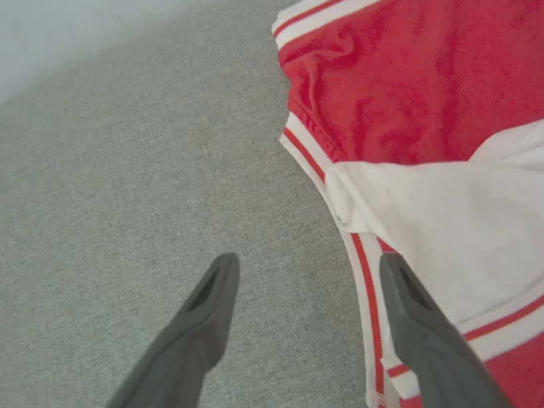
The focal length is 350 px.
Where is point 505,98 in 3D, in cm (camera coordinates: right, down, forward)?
(12.7, -5.8, 17.4)

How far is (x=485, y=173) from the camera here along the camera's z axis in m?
0.148

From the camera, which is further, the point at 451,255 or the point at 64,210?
the point at 64,210

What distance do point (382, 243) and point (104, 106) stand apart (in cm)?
22.7

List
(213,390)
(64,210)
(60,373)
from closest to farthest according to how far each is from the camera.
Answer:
(213,390), (60,373), (64,210)

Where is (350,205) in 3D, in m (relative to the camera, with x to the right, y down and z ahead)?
(0.038, 0.001, 0.166)

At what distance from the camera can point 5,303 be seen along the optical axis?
229 mm

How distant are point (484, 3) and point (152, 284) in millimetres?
258

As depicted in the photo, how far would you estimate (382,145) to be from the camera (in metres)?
0.185

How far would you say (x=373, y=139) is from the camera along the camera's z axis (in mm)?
188

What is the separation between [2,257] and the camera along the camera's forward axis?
245 millimetres

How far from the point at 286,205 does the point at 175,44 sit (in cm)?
16.8

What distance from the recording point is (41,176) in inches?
10.42

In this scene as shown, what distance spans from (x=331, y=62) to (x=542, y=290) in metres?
0.169

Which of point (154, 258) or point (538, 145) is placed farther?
point (154, 258)

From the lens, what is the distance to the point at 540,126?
0.495ft

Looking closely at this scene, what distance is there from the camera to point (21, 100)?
31.3 centimetres
